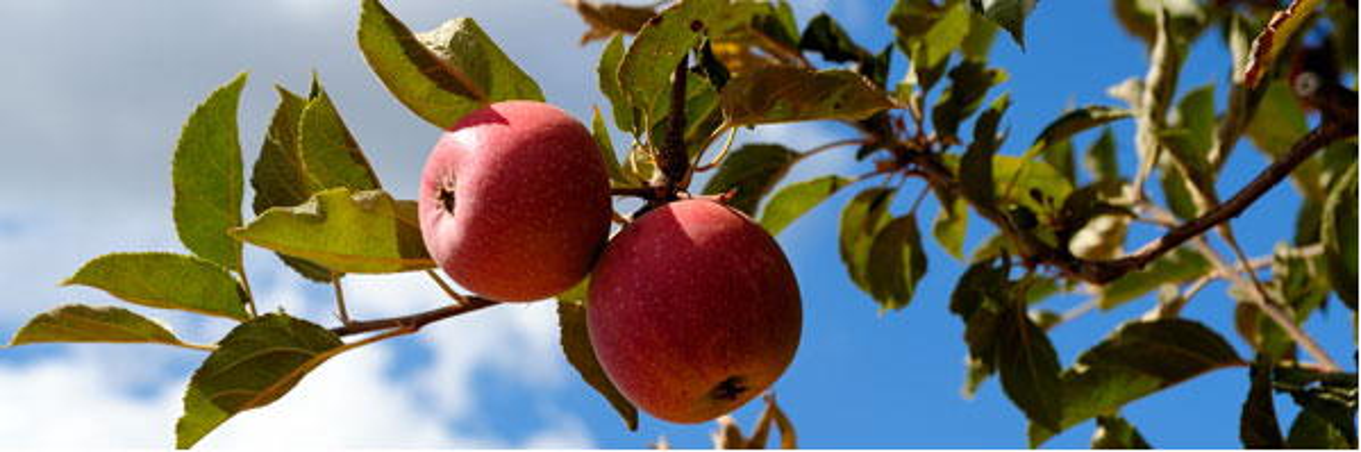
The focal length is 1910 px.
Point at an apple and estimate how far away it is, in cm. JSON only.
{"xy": [694, 310], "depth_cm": 57.6}
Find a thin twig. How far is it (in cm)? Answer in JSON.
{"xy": [414, 319], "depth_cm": 66.9}
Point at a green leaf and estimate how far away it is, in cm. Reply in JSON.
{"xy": [344, 232], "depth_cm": 61.1}
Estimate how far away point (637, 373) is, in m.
0.59
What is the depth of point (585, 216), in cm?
59.1
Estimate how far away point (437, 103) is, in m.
0.63
